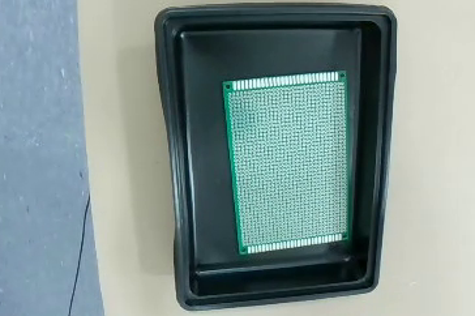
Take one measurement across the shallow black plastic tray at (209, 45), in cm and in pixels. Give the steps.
Real size ≈ 13.2 cm
Opposite edges: (171, 159), (388, 148)
Apparent size = √((388 - 171)² + (159 - 148)²) = 217 px
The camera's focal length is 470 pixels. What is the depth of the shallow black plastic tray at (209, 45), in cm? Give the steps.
Distance from the camera = focal length · real size / apparent size = 470 · 13.2 / 217 = 28.6 cm
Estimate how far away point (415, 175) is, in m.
0.319
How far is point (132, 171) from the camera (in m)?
0.301
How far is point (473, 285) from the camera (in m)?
0.360
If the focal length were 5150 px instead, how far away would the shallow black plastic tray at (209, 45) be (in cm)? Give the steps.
Distance from the camera = focal length · real size / apparent size = 5150 · 13.2 / 217 = 313.3 cm
